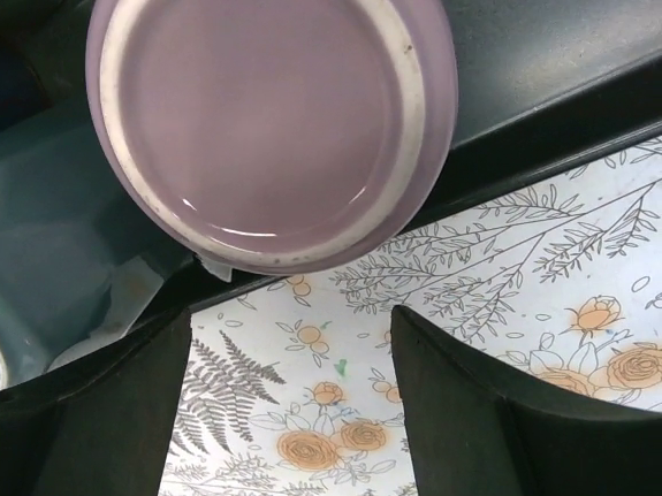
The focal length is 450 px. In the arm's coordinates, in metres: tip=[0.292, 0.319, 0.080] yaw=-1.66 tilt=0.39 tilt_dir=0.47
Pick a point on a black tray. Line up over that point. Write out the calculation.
Black tray: pixel (561, 56)
Going straight down, the gripper lands at: (322, 229)
Offset right in the picture ≈ 0.079 m
Offset up in the picture ≈ 0.074 m
Picture right, in the arm's axes = (cos(yaw), sin(yaw)) = (cos(-1.66), sin(-1.66)) = (-0.089, -0.996)
Picture up, in the arm's axes = (-sin(yaw), cos(yaw)) = (0.996, -0.089)
Move = offset right · picture right + offset up · picture up = 0.079 · (-0.089, -0.996) + 0.074 · (0.996, -0.089) = (0.067, -0.085) m
Target = tip + move = (0.292, 0.319) + (0.067, -0.085) = (0.359, 0.234) m
Distance to move = √(0.067² + (-0.085)²) = 0.108 m
Lined up already (within 0.02 m)? 0.108 ≥ 0.02, so no
